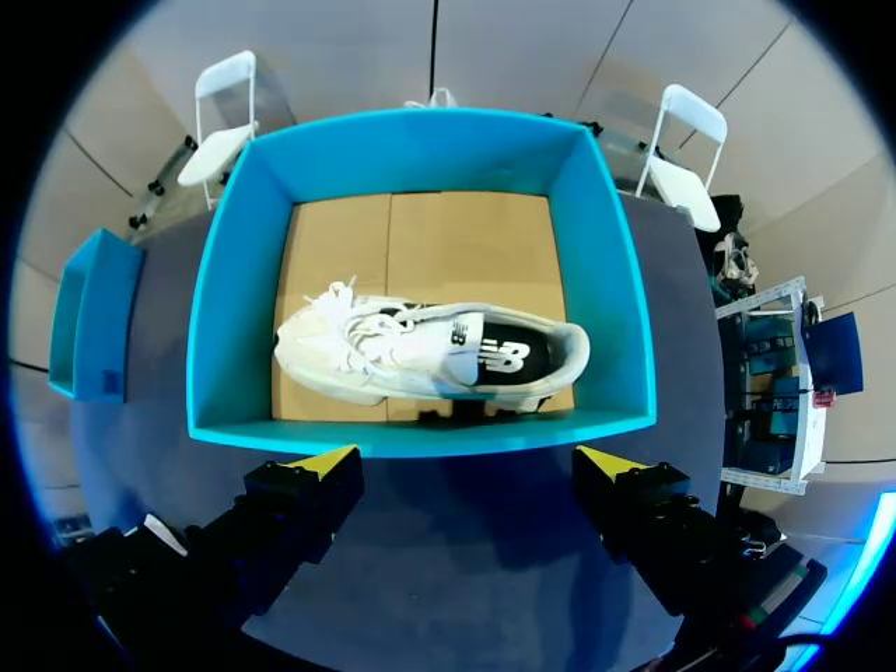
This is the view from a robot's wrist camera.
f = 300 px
How wide must the gripper open to fit around the white sneaker? -> around 7.1 cm
Which is nearer to the camera, would you say: the box at (396,150) or the tongue? -> the tongue
What's the camera depth reading for the white sneaker? -> around 22.4 cm
